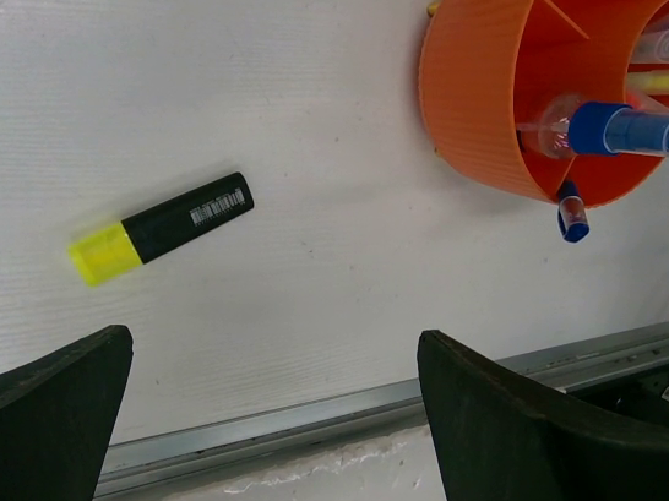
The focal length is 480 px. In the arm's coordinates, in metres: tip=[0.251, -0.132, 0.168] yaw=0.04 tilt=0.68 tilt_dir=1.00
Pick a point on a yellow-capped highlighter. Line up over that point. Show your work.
Yellow-capped highlighter: pixel (163, 224)
Spot straight below the gripper: (177, 236)
Error right in the image ≈ -0.008 m
Error up in the image ≈ 0.007 m
Image right, in the arm's axes = (cos(yaw), sin(yaw)) = (cos(0.04), sin(0.04)) = (0.999, 0.040)
Image up, in the arm's axes = (-sin(yaw), cos(yaw)) = (-0.040, 0.999)
Move = error right × image right + error up × image up = -0.008 × (0.999, 0.040) + 0.007 × (-0.040, 0.999) = (-0.008, 0.007) m
Target = tip + move = (0.251, -0.132) + (-0.008, 0.007) = (0.243, -0.125) m
Length of the move = √((-0.008)² + 0.007²) = 0.011 m
Lined up before the move (within 0.02 m)? 0.011 < 0.02, so yes
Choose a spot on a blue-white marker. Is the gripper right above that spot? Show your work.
Blue-white marker: pixel (625, 130)
Spot straight below the gripper: (177, 236)
Error right in the image ≈ 0.173 m
Error up in the image ≈ 0.059 m
Image right, in the arm's axes = (cos(yaw), sin(yaw)) = (cos(0.04), sin(0.04)) = (0.999, 0.040)
Image up, in the arm's axes = (-sin(yaw), cos(yaw)) = (-0.040, 0.999)
Move = error right × image right + error up × image up = 0.173 × (0.999, 0.040) + 0.059 × (-0.040, 0.999) = (0.170, 0.066) m
Target = tip + move = (0.251, -0.132) + (0.170, 0.066) = (0.421, -0.066) m
Length of the move = √(0.170² + 0.066²) = 0.182 m
Lined up (within 0.02 m)? 0.182 ≥ 0.02, so no
